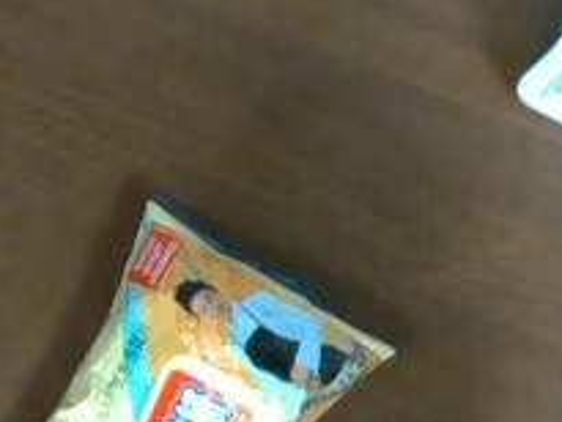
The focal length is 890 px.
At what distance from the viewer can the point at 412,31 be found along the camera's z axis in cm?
50.5

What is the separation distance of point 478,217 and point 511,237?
2.1 centimetres

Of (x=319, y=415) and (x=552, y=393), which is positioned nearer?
(x=319, y=415)

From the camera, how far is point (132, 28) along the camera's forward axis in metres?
0.464

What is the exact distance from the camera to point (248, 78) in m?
0.475

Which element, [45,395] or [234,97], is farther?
[234,97]

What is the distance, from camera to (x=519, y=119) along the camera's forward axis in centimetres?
51.0

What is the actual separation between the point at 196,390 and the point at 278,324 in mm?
48

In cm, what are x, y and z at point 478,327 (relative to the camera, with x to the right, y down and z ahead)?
(10.3, 6.3, 47.7)

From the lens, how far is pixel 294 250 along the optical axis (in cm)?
46.0

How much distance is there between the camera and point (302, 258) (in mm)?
461

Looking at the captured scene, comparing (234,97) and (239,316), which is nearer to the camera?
(239,316)

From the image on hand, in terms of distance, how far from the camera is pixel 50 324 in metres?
0.421

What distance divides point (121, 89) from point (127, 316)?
0.124m

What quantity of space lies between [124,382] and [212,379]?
3.9 centimetres

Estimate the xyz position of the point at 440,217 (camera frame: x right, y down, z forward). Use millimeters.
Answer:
(83, 5, 485)

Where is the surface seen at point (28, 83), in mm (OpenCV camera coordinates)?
(-126, -63, 444)

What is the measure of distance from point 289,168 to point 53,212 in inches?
4.84

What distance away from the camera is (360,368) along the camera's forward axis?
0.418m

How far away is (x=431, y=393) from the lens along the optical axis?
463 millimetres

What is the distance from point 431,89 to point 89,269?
0.209 metres
